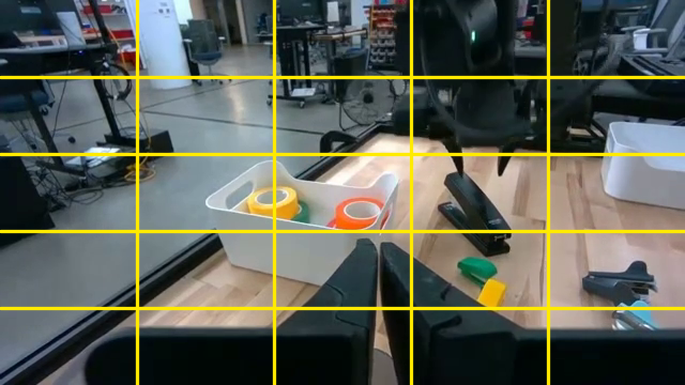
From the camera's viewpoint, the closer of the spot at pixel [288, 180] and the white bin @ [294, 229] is the white bin @ [294, 229].
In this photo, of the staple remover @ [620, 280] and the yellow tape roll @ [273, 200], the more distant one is the yellow tape roll.
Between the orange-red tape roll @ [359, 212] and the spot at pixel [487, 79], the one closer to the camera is the spot at pixel [487, 79].
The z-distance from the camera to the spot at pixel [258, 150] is 3144 mm.
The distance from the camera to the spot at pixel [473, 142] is 300 mm.
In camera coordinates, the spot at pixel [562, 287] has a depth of 353 mm.
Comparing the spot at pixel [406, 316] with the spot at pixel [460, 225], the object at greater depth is the spot at pixel [460, 225].
